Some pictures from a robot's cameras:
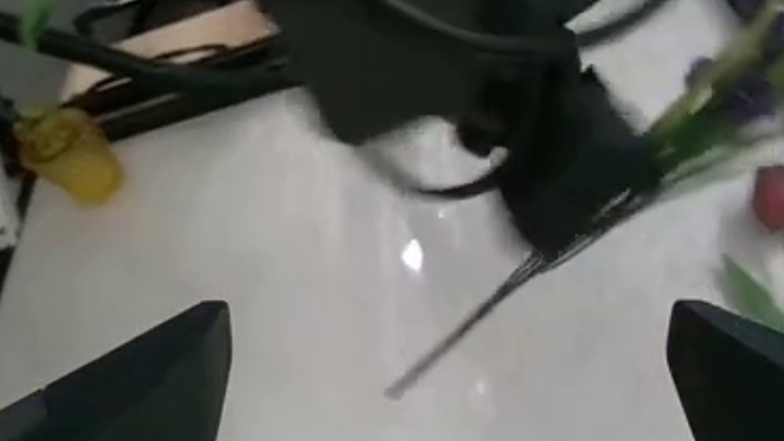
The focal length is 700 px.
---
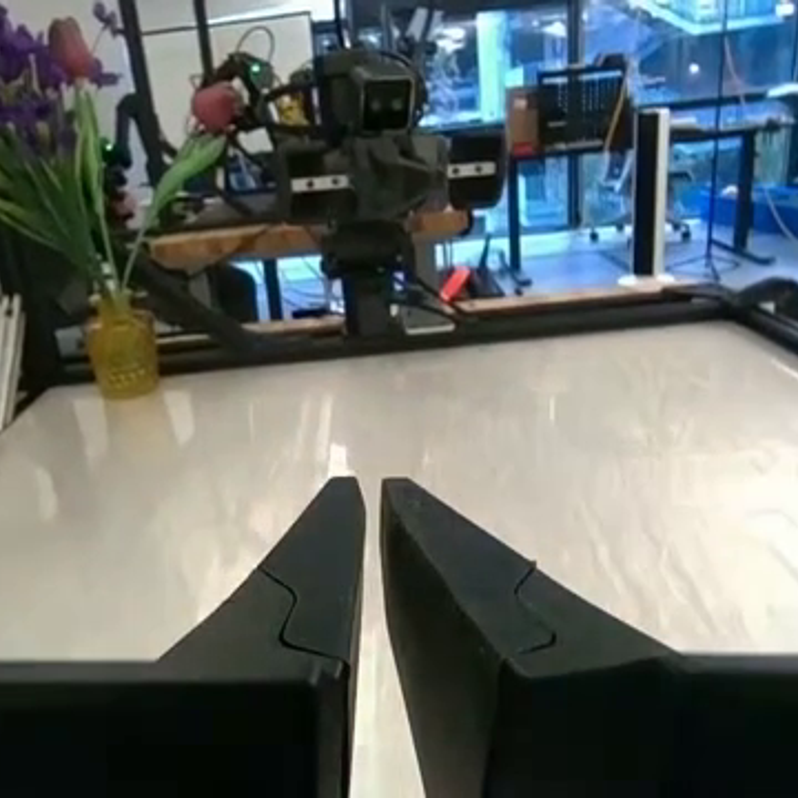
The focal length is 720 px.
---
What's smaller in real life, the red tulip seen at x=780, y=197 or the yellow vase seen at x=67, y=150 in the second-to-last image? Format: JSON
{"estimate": "red tulip"}
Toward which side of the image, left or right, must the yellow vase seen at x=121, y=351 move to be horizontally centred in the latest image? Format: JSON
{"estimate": "right"}
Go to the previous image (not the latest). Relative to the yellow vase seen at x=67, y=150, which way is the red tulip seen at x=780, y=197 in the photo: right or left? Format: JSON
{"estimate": "right"}
